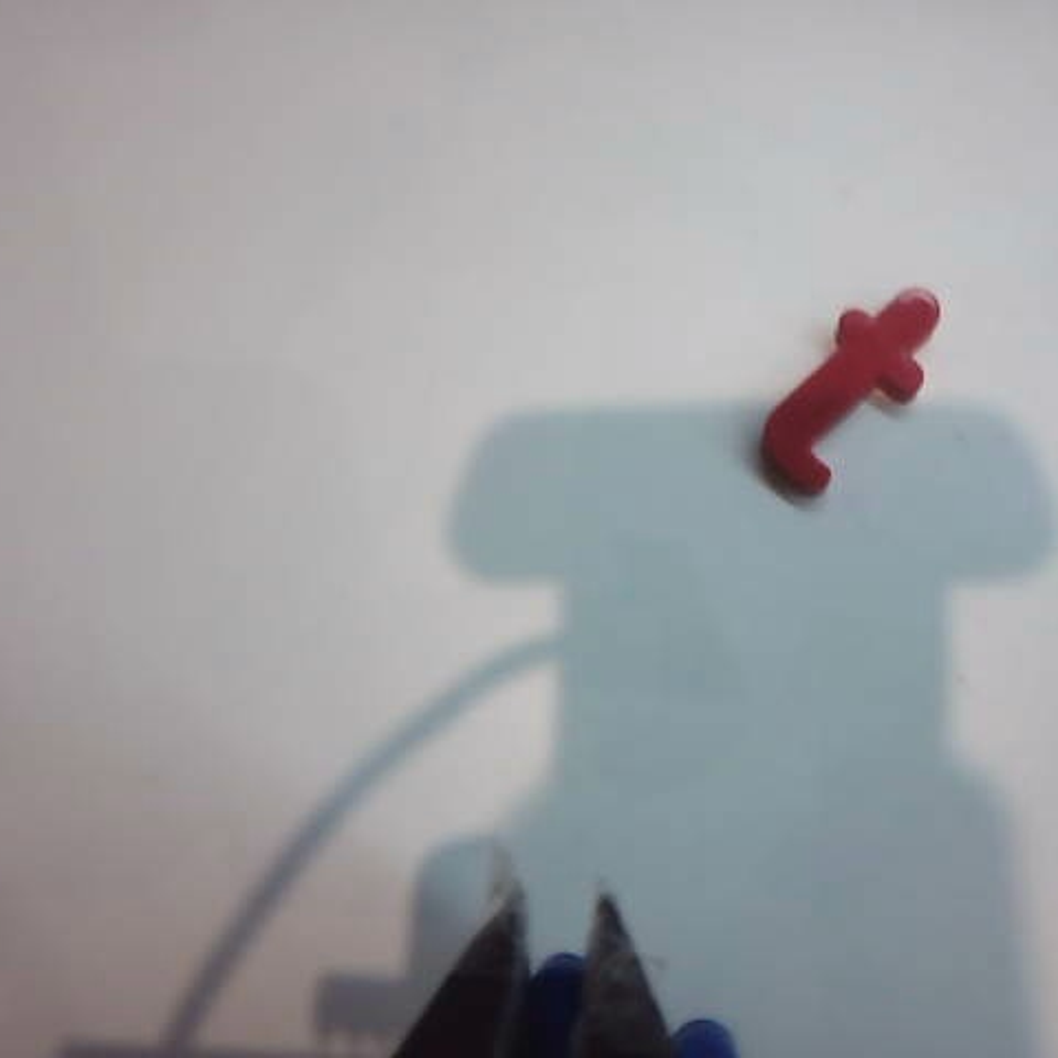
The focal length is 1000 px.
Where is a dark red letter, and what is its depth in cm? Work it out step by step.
Pixel: (847, 391)
Endpoints: (780, 490), (924, 292)
Span in pixels = √((924 − 780)² + (490 − 292)²) = 245 px
Actual span ≈ 3.4 cm
Distance from the camera = focal length × actual span ÷ span in pixels = 1000 × 3.4 ÷ 245 = 13.9 cm
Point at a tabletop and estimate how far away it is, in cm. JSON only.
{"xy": [195, 331], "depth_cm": 15.3}
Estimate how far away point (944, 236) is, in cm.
14.4
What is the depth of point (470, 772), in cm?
14.1
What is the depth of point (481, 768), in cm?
14.1
